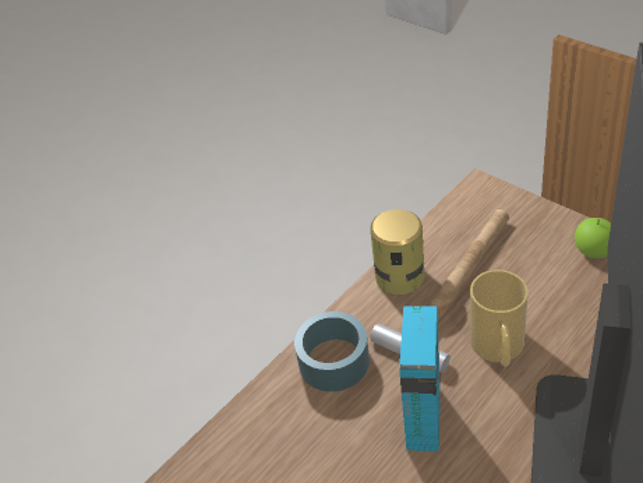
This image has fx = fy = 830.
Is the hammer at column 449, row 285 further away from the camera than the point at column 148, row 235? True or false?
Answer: False
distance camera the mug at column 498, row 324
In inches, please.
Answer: About 41.9 in.
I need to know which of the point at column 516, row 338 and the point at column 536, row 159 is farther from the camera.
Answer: The point at column 536, row 159 is deeper.
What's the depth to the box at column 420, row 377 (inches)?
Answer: I'd say 36.8 in.
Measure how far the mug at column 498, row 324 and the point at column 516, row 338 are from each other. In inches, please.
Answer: 1.8 in
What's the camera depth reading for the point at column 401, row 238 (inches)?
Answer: Depth: 45.3 in.
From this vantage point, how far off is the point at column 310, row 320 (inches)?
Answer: Its depth is about 45.1 in.
